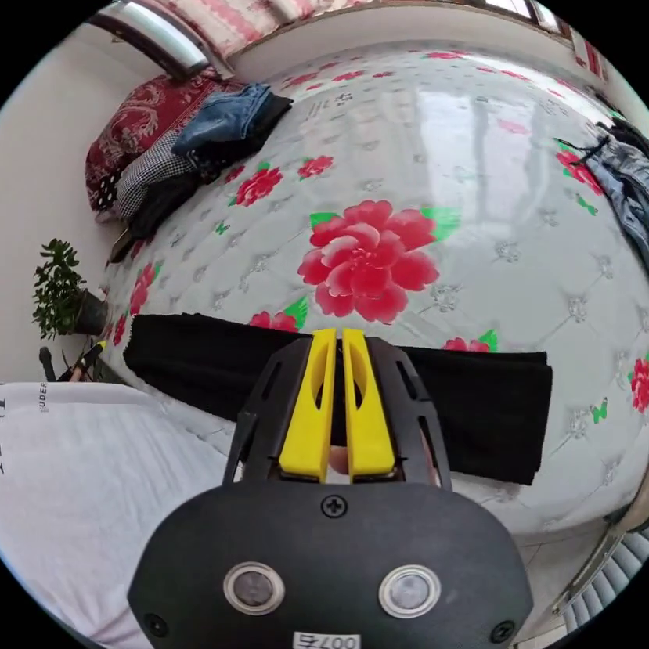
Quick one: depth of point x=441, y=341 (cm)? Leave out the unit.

34.3

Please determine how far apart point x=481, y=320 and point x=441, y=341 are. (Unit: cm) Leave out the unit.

8.3

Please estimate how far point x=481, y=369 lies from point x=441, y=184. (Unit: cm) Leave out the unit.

42.7

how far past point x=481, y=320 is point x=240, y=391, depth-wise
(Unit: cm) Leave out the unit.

13.3

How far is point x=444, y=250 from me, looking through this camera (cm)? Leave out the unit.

38.1

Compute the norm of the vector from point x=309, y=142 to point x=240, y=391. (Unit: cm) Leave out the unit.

88.2

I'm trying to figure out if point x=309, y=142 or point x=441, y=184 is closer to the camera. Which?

point x=441, y=184

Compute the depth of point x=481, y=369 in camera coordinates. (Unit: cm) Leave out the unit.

29.8

